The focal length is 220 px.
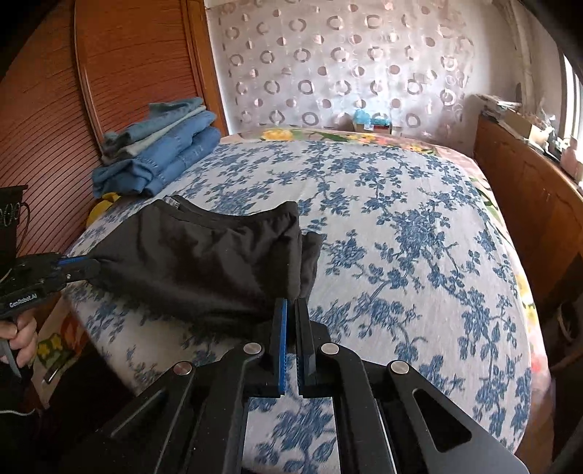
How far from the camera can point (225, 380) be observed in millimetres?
61

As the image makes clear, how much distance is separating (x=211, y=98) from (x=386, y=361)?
2.353 m

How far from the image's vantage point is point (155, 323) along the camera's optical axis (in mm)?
194

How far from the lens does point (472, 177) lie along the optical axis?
837 mm

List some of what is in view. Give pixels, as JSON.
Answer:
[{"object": "wooden headboard", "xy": [50, 109]}]

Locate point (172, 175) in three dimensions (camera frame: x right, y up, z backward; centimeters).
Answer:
(-25.2, 16.1, -43.2)

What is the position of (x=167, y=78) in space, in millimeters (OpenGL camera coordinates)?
(-605, 851, -775)

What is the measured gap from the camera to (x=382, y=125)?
153.1cm

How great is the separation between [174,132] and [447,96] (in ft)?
6.397

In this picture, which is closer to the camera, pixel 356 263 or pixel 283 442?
pixel 283 442

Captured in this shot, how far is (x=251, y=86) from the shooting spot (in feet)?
5.569

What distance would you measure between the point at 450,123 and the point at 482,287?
1.938 meters

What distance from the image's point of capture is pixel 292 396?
0.473ft

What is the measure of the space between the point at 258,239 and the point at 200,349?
0.354 feet

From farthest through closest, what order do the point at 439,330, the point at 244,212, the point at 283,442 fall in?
the point at 244,212 > the point at 439,330 > the point at 283,442

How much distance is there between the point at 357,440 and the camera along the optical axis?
3.9cm

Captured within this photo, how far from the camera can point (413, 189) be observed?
1.004 ft

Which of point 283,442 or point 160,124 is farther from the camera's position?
point 160,124
